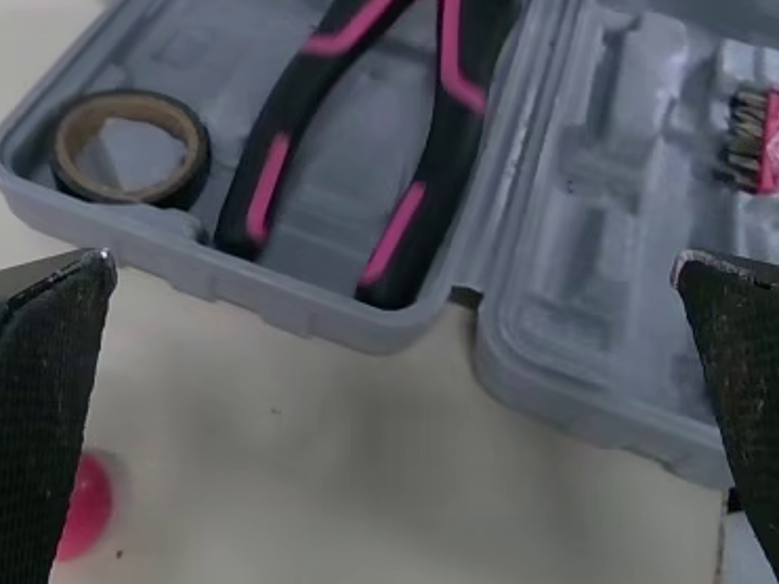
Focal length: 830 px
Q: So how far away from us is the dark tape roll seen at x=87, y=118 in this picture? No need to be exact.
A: 23cm
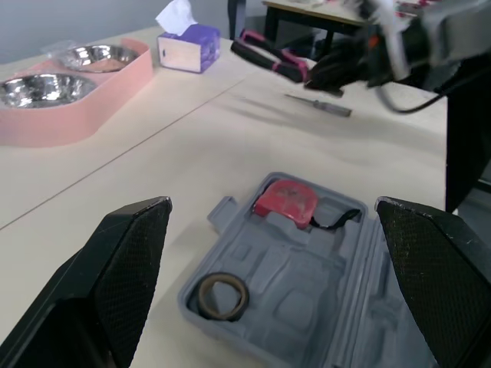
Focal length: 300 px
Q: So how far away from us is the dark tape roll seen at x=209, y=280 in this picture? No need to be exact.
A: 25cm
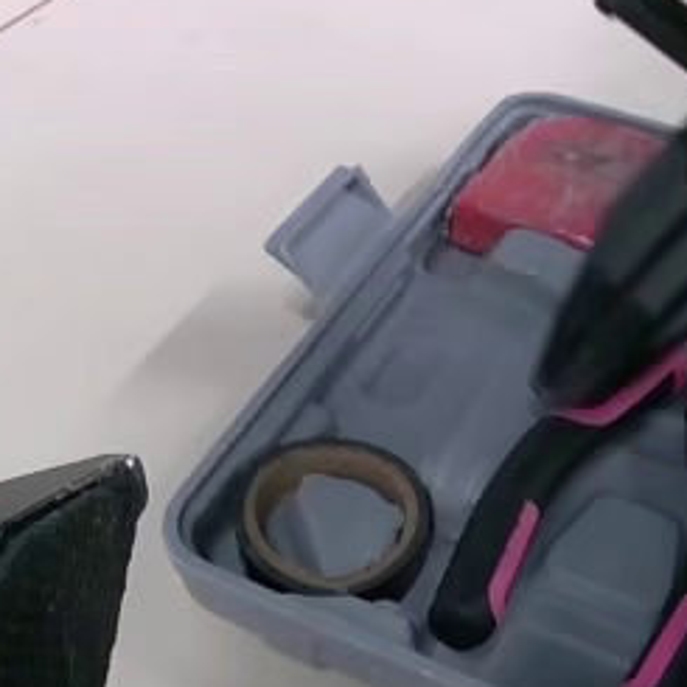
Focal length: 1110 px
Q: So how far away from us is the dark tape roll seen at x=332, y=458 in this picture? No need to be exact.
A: 25cm
